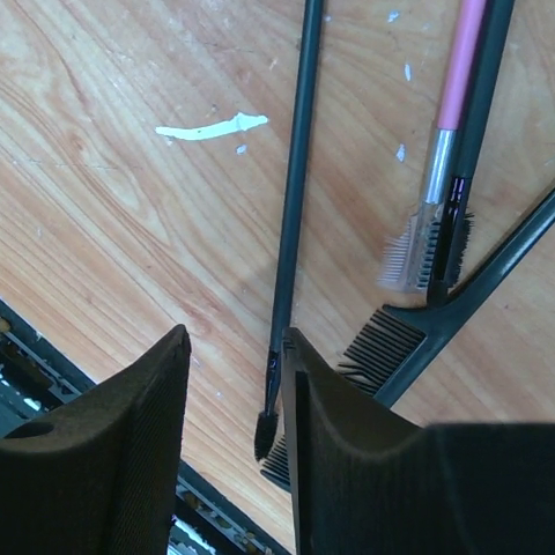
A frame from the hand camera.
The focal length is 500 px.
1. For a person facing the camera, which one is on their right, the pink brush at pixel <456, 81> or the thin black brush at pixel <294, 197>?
the thin black brush
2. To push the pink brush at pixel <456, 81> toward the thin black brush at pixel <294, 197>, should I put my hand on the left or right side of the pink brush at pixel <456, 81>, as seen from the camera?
right
